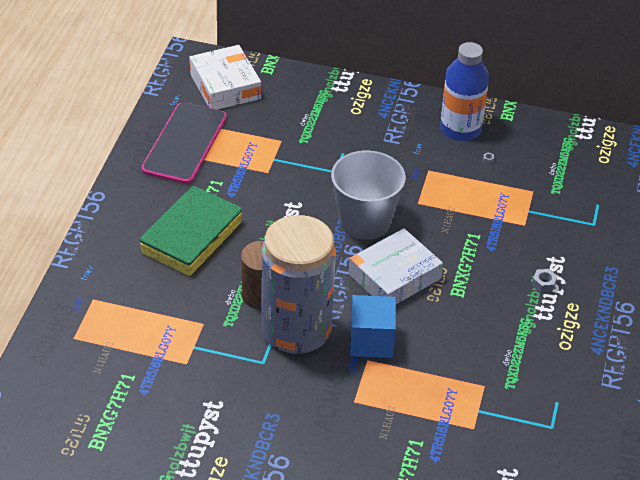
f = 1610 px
Query: Camera distance of the box at (225, 77)? Round it.
Result: The camera depth at the box at (225, 77) is 213 cm.
Query: Say how far the nut at (544, 285) is from the sponge at (191, 230). Round it.
Result: The vector from the nut at (544, 285) to the sponge at (191, 230) has a length of 43 cm.
Query: What depth does the camera see the sponge at (191, 230) at? Round it.
Result: From the lens, the sponge at (191, 230) is about 194 cm away.
Query: How far is the surface at (333, 138) from the box at (225, 77)? Round it.
Result: The segment joining the surface at (333, 138) and the box at (225, 77) has a length of 17 cm.
Query: What is the depth value of the surface at (437, 270)? Round it.
Result: From the viewpoint of this photo, the surface at (437, 270) is 191 cm away.
Query: The surface at (291, 330) and the surface at (139, 315): distance? Round it.
Result: The estimated distance from the surface at (139, 315) to the surface at (291, 330) is 19 cm.
Query: How far is the nut at (544, 285) from me, looking through this camera? Round it.
Result: The camera sees the nut at (544, 285) at a depth of 191 cm.
Query: Give me the depth of the surface at (139, 315). Round it.
Result: Looking through the camera, the surface at (139, 315) is about 187 cm away.
